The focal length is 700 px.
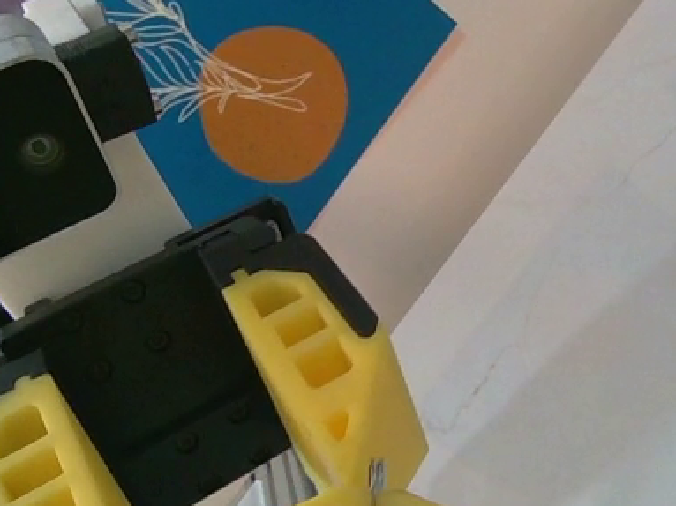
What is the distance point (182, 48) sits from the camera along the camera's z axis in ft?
2.325

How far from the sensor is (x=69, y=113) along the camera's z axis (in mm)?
152

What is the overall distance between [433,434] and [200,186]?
0.358 metres

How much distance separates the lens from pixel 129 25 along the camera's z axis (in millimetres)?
695

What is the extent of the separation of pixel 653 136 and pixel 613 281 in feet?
0.475

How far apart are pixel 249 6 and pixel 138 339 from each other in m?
0.600

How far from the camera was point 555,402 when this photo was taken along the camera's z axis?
1.565 ft

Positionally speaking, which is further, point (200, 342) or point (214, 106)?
point (214, 106)

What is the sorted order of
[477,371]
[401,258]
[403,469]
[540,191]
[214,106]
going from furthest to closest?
1. [401,258]
2. [214,106]
3. [540,191]
4. [477,371]
5. [403,469]

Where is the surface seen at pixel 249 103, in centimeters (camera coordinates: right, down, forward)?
(-9.1, -15.6, 73.3)

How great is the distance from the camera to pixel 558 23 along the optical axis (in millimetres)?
773

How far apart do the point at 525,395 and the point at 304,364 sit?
402mm

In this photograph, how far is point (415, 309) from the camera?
745 mm

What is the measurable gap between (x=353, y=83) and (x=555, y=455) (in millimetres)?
453

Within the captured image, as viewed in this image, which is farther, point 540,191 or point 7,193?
point 540,191

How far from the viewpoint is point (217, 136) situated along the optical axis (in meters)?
0.736

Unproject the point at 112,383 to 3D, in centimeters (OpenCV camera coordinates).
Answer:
(-5.7, 3.3, 17.6)

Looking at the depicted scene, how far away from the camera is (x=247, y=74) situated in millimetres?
726

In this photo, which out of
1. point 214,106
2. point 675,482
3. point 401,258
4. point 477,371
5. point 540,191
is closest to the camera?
point 675,482

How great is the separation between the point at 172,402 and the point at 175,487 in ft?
0.080

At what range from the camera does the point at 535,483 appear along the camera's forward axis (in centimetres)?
44.8

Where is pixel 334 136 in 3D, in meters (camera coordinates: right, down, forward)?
(-0.003, -0.126, 0.758)

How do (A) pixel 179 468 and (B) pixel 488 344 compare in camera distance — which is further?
(B) pixel 488 344
